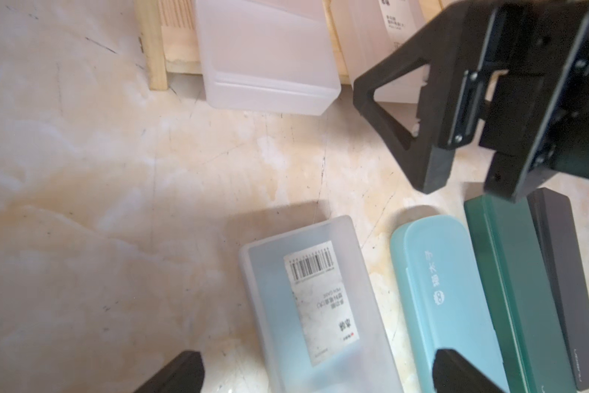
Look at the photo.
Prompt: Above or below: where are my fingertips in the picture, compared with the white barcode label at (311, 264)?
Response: In the picture, the fingertips are below the white barcode label at (311, 264).

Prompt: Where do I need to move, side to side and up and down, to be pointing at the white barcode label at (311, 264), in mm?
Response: The offset is 3 mm to the left and 4 mm up.

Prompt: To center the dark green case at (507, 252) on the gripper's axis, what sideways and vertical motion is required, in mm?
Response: The sideways and vertical offset from the gripper's axis to the dark green case at (507, 252) is 176 mm to the right and 41 mm down.

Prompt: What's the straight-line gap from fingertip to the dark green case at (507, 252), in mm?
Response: The fingertips are 223 mm from the dark green case at (507, 252).

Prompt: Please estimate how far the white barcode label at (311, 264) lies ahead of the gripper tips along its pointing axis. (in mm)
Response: 53 mm in the pointing direction.

